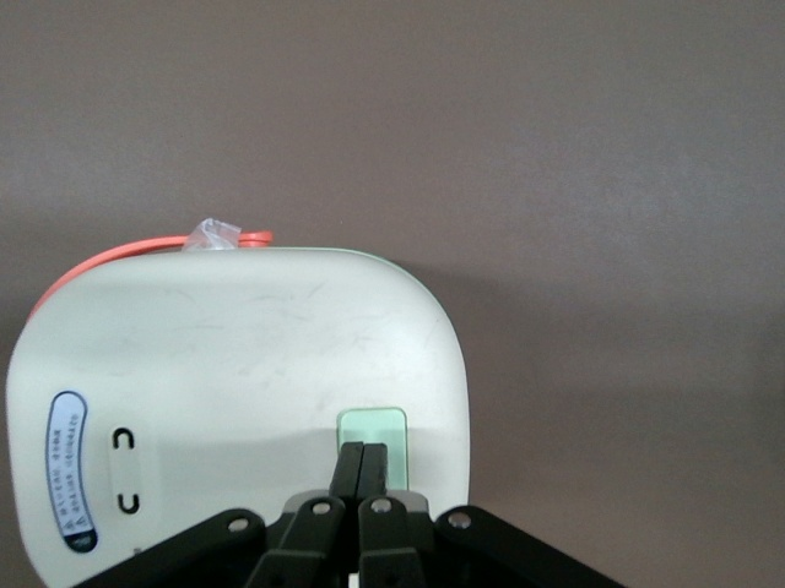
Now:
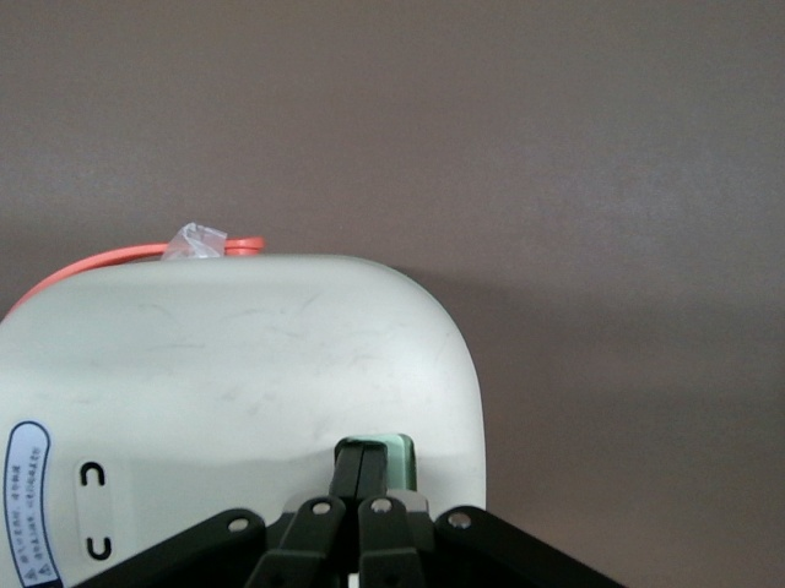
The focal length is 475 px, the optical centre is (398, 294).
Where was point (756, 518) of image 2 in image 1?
[724, 498]
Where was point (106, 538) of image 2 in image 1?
[134, 495]
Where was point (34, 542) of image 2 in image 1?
[72, 496]
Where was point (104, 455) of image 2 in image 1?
[134, 422]
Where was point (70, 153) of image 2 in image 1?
[85, 150]
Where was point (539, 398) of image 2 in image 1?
[525, 385]
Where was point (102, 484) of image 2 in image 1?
[132, 447]
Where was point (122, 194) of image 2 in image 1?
[134, 188]
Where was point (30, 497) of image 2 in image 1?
[68, 458]
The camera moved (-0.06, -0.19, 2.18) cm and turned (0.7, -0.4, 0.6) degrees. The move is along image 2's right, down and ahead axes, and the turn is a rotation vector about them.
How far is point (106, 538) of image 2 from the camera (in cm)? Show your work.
In image 1: (134, 495)
Lens distortion: small
Without the rotation = (134, 495) rotated by (-0.7, 0.4, -0.6) degrees = (139, 504)
Disparity in y = 504 - 538 = -34 px
Pixels from centre = 504 - 294 = 210 px
Depth = (focal length * move down - pixels from centre * move ahead) / disparity = (475 * (-0.19) - 210 * 2.18) / (-34) = (-90.25 - 457.8) / (-34) = -548.05 / (-34) = 16.1 cm
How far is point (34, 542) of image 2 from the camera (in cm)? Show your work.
In image 1: (72, 496)
Lens distortion: small
Without the rotation = (72, 496) rotated by (-0.7, 0.4, -0.6) degrees = (77, 505)
Disparity in x = 77 - 34 = 43 px
Pixels from centre = 77 - 398 = -321 px
Depth = (focal length * move right - pixels from centre * move ahead) / disparity = (475 * (-0.06) - (-321) * 2.18) / 43 = (-28.5 - (-699.78)) / 43 = 671.28 / 43 = 15.6 cm
